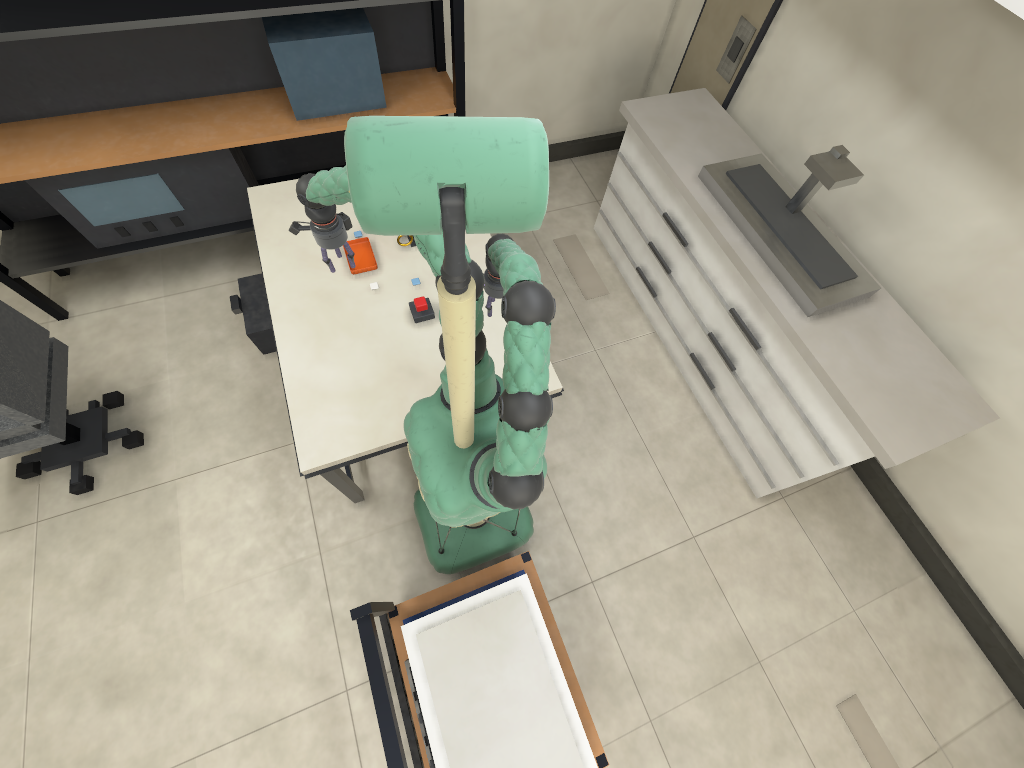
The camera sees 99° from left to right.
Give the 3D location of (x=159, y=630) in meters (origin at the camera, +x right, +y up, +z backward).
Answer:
(-1.561, -1.092, -1.949)

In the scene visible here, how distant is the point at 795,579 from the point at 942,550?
779 millimetres

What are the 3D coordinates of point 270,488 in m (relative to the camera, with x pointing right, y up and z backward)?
(-1.236, -0.535, -2.253)

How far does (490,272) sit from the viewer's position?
115.4 centimetres

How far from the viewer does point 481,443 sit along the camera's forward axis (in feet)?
3.70

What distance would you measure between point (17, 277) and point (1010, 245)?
4.52 metres

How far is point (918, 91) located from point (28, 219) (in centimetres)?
438.4

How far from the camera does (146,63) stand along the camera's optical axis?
2027 millimetres

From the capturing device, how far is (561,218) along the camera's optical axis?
326.5cm

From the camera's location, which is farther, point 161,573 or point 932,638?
point 932,638

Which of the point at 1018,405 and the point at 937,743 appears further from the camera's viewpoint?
the point at 937,743

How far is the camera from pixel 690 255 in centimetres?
234.6

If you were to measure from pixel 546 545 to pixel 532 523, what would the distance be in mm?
194

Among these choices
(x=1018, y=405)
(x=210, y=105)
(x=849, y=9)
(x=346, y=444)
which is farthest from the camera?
(x=210, y=105)

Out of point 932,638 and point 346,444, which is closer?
point 346,444

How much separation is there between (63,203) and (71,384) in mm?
953

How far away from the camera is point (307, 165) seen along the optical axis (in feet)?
8.90

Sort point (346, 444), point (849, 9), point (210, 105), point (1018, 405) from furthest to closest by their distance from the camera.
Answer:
point (210, 105) > point (849, 9) > point (1018, 405) > point (346, 444)

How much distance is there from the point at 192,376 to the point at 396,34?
84.75 inches

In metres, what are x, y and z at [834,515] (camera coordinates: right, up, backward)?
(1.784, -0.728, -2.435)

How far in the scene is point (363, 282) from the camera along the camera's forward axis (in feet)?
6.44

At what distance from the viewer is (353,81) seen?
6.989 feet

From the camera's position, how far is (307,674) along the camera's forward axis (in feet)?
6.31
